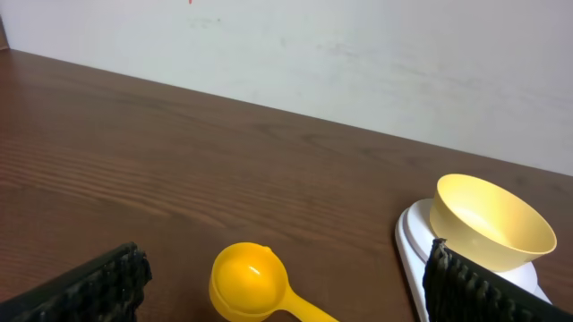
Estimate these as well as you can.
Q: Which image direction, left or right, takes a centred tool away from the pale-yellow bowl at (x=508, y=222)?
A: left
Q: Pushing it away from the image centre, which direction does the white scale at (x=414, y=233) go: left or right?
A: right
